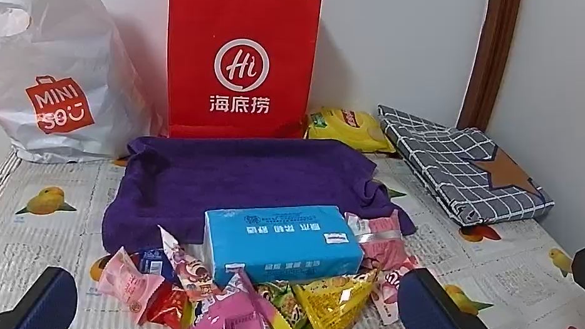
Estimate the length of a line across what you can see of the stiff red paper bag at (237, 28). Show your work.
Real span ≈ 22.4 cm
Edges: (168, 26), (317, 32)
Span in the image = sqrt((317 - 168)^2 + (32 - 26)^2) = 149 px
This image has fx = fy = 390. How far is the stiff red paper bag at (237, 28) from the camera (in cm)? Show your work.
Depth = focal length * real span / span in the image = 390 * 22.4 / 149 = 58.6 cm
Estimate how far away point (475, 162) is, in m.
0.65
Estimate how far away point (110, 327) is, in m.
0.33
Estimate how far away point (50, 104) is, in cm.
53.1
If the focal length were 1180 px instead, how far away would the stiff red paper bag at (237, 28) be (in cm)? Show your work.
Depth = focal length * real span / span in the image = 1180 * 22.4 / 149 = 177.4 cm
